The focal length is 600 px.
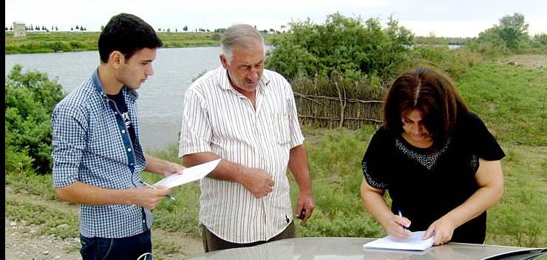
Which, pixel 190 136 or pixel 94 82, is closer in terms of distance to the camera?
pixel 94 82

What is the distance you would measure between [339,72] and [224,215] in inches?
481

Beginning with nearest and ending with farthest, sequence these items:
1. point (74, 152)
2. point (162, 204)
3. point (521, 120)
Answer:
point (74, 152) → point (162, 204) → point (521, 120)

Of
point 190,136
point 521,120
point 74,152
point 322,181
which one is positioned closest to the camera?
point 74,152

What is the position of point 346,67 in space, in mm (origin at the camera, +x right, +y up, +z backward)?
(1841, 1570, -15188)

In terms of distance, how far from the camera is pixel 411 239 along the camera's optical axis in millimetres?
2180

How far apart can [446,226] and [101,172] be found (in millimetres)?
1276

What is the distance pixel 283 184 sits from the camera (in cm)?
285

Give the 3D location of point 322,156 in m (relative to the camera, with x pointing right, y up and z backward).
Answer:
(0.77, -0.42, -9.39)

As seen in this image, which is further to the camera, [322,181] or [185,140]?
[322,181]

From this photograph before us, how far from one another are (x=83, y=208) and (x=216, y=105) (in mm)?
748

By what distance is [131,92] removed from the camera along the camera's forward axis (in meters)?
2.40

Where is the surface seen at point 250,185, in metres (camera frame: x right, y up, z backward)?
(-0.10, -0.24, -2.60)

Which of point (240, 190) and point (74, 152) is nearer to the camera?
point (74, 152)

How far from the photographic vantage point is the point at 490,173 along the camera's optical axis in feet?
7.41

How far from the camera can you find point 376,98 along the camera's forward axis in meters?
12.8

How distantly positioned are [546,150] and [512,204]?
4.65 meters

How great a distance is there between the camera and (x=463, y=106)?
7.36 ft

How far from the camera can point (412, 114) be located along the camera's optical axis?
2174mm

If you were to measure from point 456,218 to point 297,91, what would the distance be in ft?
37.3

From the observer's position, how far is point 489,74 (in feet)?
70.8

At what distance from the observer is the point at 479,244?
2213mm

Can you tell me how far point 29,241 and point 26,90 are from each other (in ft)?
19.2
